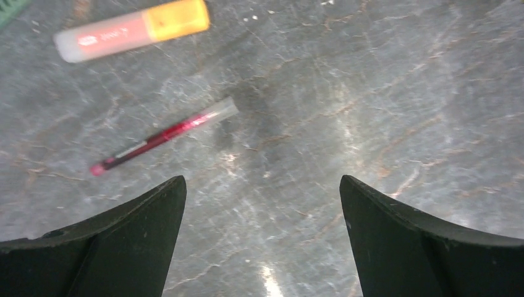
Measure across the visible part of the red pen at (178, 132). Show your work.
Physical size ≈ 14.5 cm
Edges: (93, 175), (234, 104)
Apparent size = √((234 − 93)² + (175 − 104)²) = 158 px
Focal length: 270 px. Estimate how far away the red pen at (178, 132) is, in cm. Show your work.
Distance from the camera = focal length × physical size ÷ apparent size = 270 × 14.5 ÷ 158 = 24.8 cm
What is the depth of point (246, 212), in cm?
25.4
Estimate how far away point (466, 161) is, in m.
0.243
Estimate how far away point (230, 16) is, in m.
0.209
